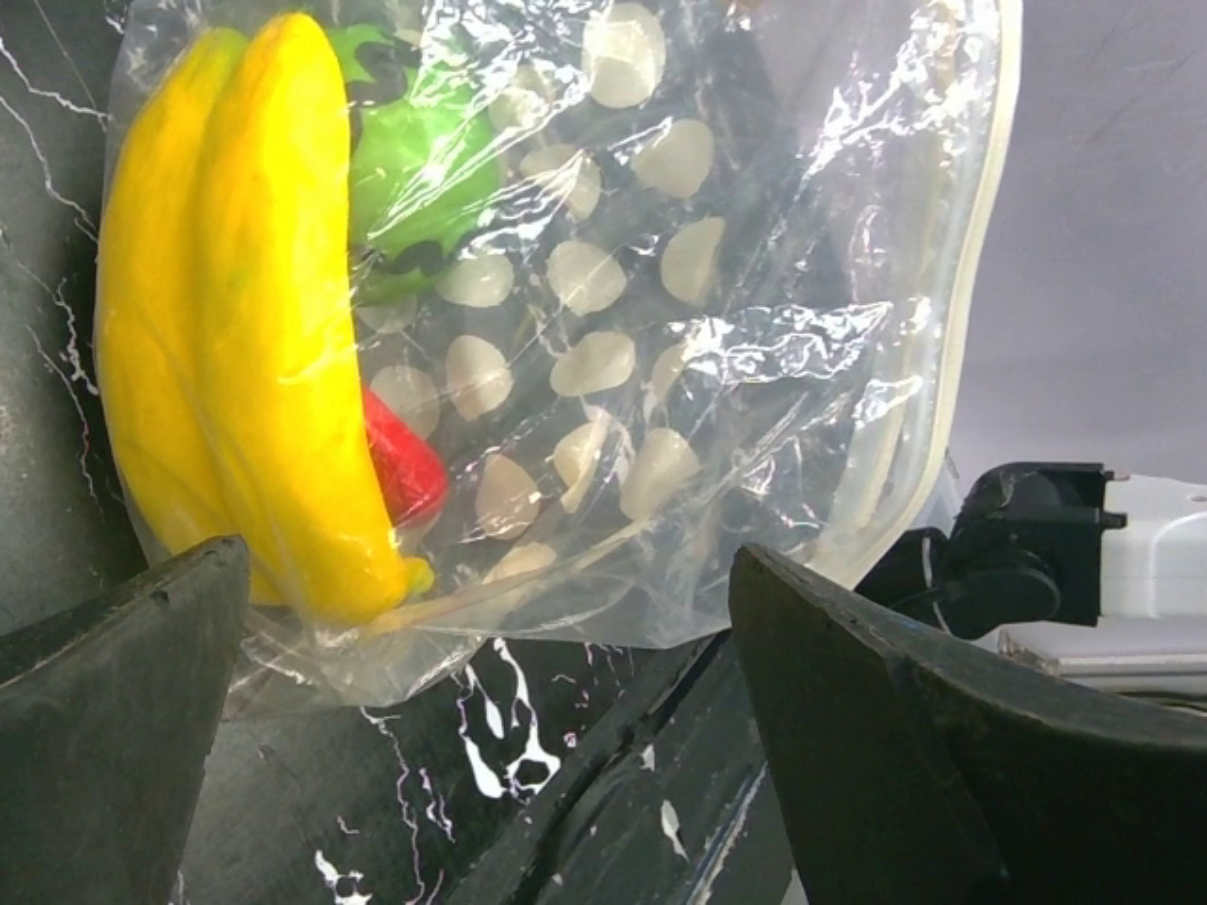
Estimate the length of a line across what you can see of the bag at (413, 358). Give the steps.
Physical span ≈ 20.1 cm
Edges: (97, 358), (958, 358)
Span in the image = 958 - 97 = 861 px
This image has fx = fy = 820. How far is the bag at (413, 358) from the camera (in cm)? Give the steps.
Depth = focal length * physical span / span in the image = 820 * 20.1 / 861 = 19.1 cm
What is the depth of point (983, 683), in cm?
8.1
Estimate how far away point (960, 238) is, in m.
0.18
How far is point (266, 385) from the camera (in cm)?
17.3
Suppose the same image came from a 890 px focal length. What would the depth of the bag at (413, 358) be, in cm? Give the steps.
Depth = focal length * physical span / span in the image = 890 * 20.1 / 861 = 20.8 cm
